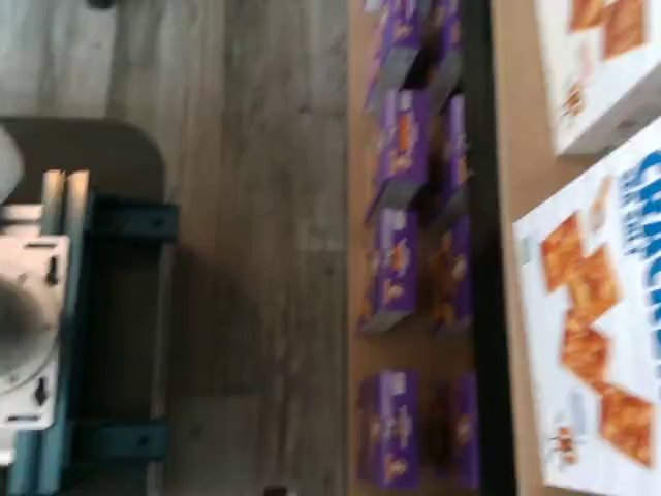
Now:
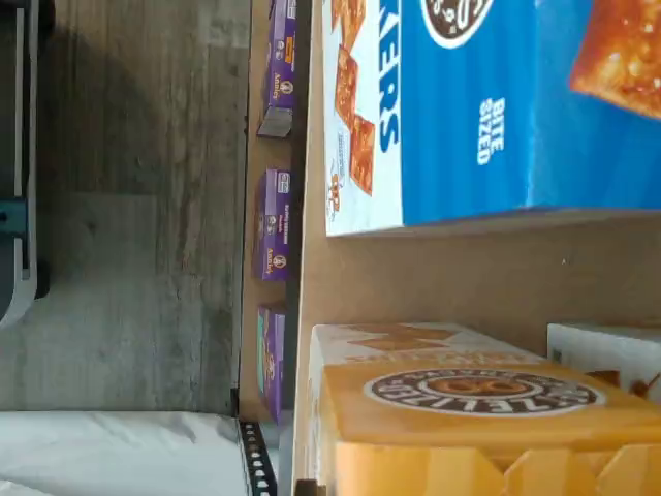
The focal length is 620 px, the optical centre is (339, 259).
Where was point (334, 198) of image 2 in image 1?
[563, 450]
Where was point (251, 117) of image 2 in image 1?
[351, 316]
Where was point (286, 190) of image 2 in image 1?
[401, 391]
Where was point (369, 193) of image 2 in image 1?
[645, 467]
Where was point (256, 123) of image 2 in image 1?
[356, 321]
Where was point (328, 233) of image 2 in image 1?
[553, 483]
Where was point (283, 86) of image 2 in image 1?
[393, 292]
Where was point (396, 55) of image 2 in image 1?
out of view
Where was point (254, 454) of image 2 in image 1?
out of view
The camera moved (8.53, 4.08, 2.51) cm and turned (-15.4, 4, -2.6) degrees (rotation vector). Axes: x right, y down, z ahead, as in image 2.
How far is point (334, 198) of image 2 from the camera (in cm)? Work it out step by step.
Match in image 1: (563, 450)
Lens distortion: small
Without the rotation = (563, 450) rotated by (15.4, -4, 2.6) degrees = (502, 284)
Shift in x = 502 - 334 = 168 px
Pixels from centre = 502 - 339 = 163 px
Depth = (focal length * move right - pixels from centre * move ahead) / shift = (620 * 8.53 - 163 * 2.51) / 168 = (5288.6 - 409.13) / 168 = 4879.47 / 168 = 29.0 cm
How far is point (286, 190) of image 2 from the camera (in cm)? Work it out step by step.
Match in image 1: (401, 391)
Lens distortion: small
Without the rotation = (401, 391) rotated by (15.4, -4, 2.6) degrees = (354, 224)
Shift in x = 354 - 286 = 68 px
Pixels from centre = 354 - 339 = 15 px
Depth = (focal length * move right - pixels from centre * move ahead) / shift = (620 * 8.53 - 15 * 2.51) / 68 = (5288.6 - 37.65) / 68 = 5250.95 / 68 = 77.2 cm
